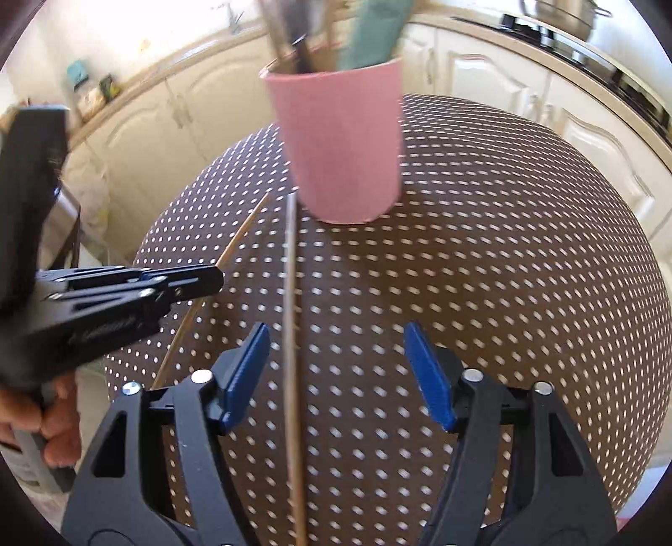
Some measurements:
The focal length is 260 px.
I'm checking: the spot at (437,381) further than 10 cm from the camera? True or false?
=> False
I'm checking: the spot at (166,242) further than 46 cm from the camera? True or false?
=> False
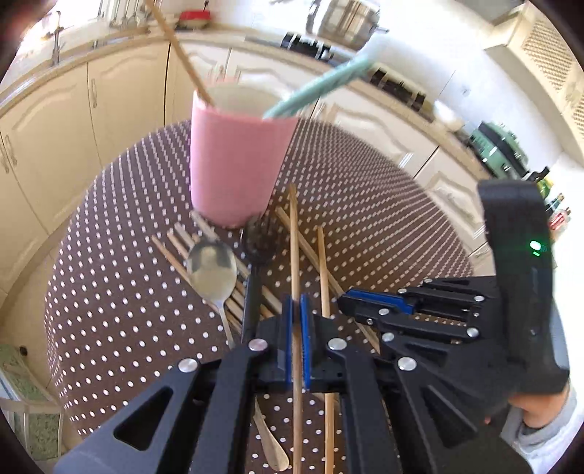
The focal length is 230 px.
I'm checking: the spot at (348,117) further than 40 cm from the camera? True or false?
=> True
I'm checking: the spot at (304,151) further than 50 cm from the camera? True or false?
=> False
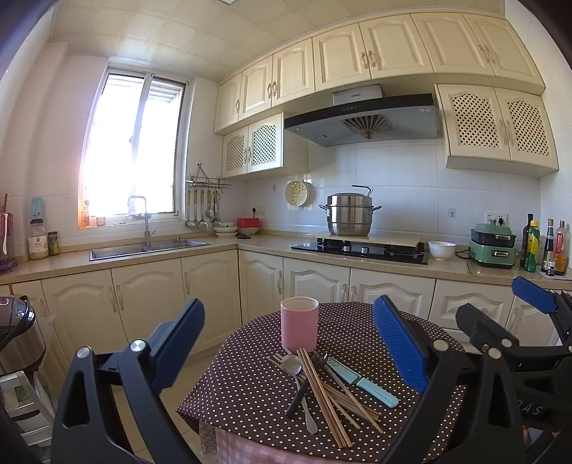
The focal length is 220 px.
I'm checking: the spot at (295,422) further than 10 cm from the camera? True or false?
=> True
I'm checking: the spot at (143,329) further than 200 cm from the camera? True or false?
=> False
